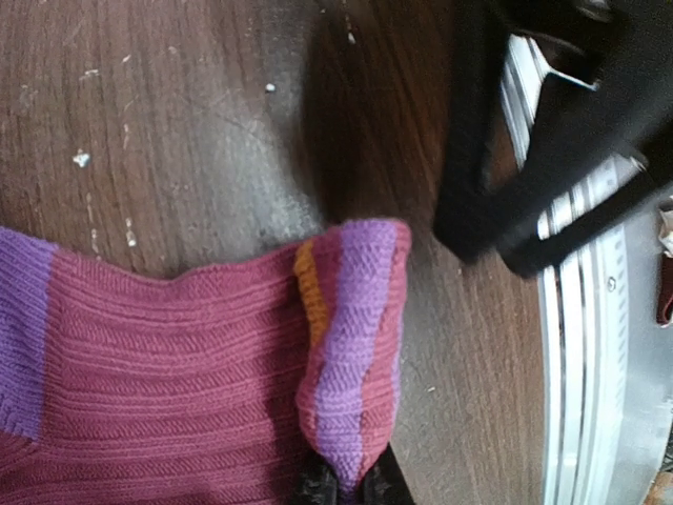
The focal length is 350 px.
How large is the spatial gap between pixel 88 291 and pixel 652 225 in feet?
1.348

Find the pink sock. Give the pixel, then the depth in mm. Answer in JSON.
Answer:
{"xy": [189, 358], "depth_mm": 75}

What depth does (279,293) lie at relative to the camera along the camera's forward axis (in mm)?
83

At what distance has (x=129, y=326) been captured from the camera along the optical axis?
0.068 metres

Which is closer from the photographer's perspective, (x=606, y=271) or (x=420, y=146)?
(x=420, y=146)

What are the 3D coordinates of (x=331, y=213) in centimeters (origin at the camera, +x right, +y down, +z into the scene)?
(-0.4, -1.4, 9.6)

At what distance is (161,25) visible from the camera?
0.071 meters

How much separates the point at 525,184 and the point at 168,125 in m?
0.082

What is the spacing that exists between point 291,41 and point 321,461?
11.2 centimetres

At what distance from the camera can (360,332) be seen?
6.9 cm

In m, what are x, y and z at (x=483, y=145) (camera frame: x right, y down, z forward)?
(0.030, -0.026, 0.071)

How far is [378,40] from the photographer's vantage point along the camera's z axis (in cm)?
10.3

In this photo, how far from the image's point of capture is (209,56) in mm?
78

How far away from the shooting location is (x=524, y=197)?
6.4cm

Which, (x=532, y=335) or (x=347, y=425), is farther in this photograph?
(x=532, y=335)

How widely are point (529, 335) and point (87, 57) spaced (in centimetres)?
19.0

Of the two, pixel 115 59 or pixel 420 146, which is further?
pixel 420 146

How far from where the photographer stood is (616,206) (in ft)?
0.287
